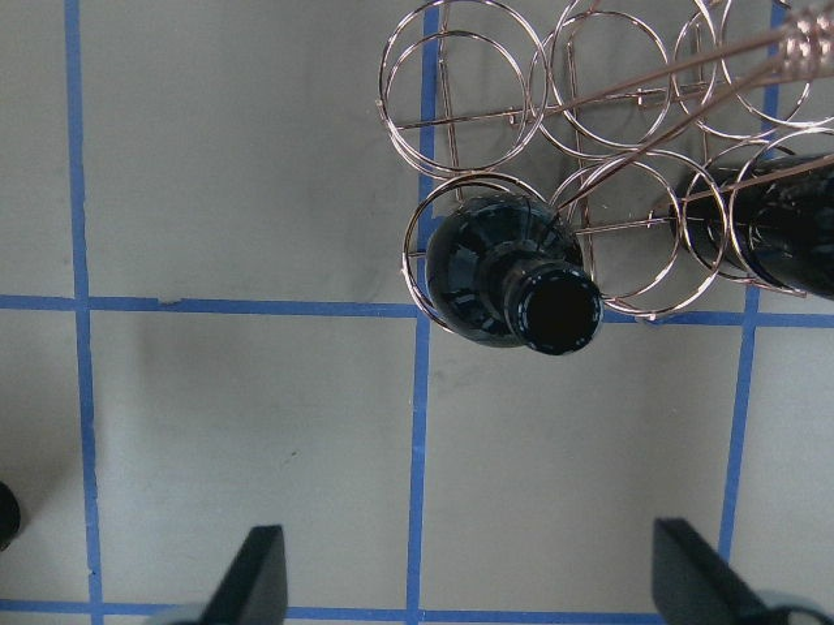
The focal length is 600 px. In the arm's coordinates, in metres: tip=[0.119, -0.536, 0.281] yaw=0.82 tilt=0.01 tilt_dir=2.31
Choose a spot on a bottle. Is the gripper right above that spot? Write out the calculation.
Bottle: at (508, 283)
Going straight down, the gripper lands at: (437, 362)
Offset right in the picture ≈ 0.019 m
Offset up in the picture ≈ 0.065 m
Picture right, in the arm's axes = (cos(yaw), sin(yaw)) = (cos(0.82), sin(0.82)) = (0.682, 0.731)
Picture up, in the arm's axes = (-sin(yaw), cos(yaw)) = (-0.731, 0.682)
Move = offset right · picture right + offset up · picture up = 0.019 · (0.682, 0.731) + 0.065 · (-0.731, 0.682) = (-0.035, 0.058) m
Goal = tip + move = (0.119, -0.536) + (-0.035, 0.058) = (0.084, -0.478) m
Distance to move = √((-0.035)² + 0.058²) = 0.068 m
Lined up (within 0.02 m)? 0.068 ≥ 0.02, so no
